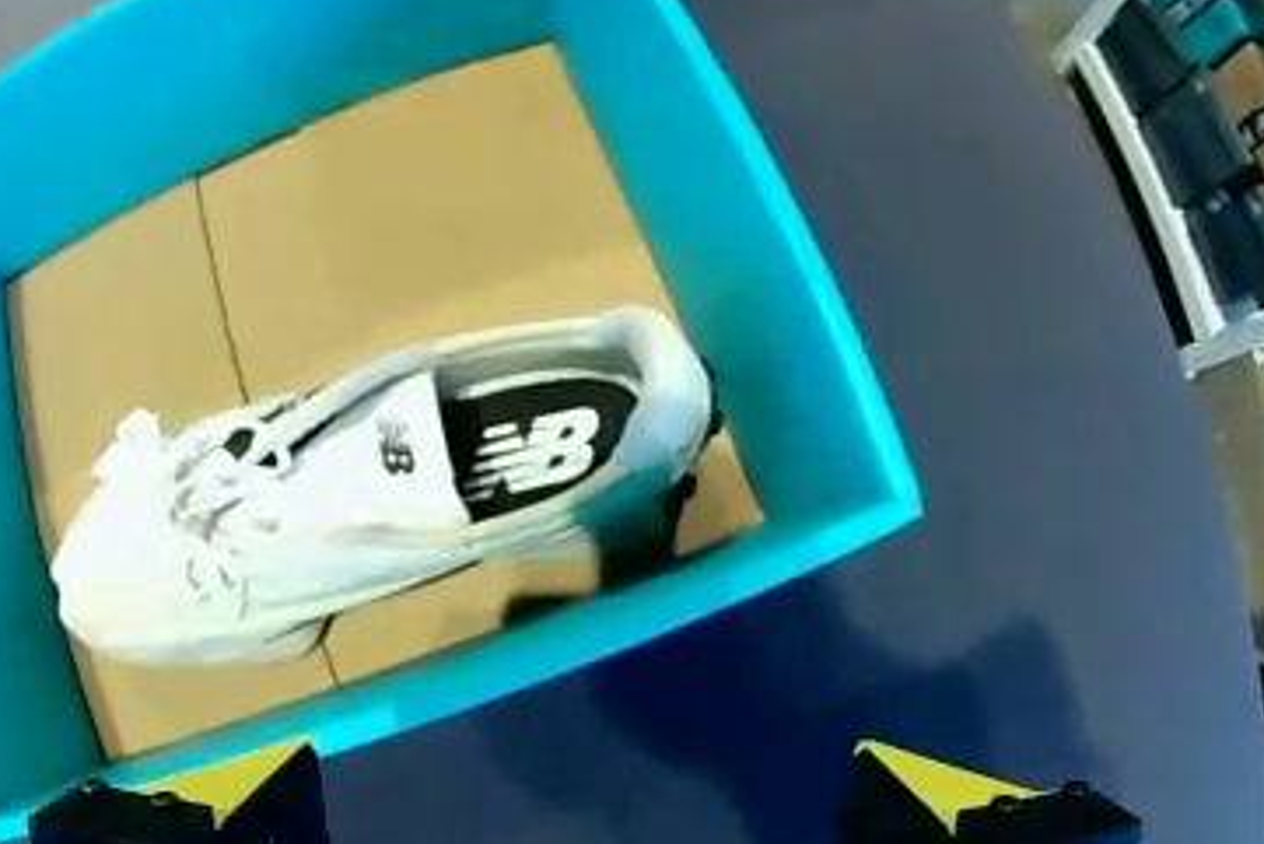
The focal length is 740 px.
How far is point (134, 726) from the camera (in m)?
0.308
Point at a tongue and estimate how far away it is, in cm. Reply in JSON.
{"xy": [379, 467], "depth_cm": 23.1}
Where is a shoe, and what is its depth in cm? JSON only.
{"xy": [215, 544], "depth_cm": 23.8}
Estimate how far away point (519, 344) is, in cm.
24.9
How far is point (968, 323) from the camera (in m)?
0.353
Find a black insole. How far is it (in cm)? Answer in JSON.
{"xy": [533, 439], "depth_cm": 28.4}
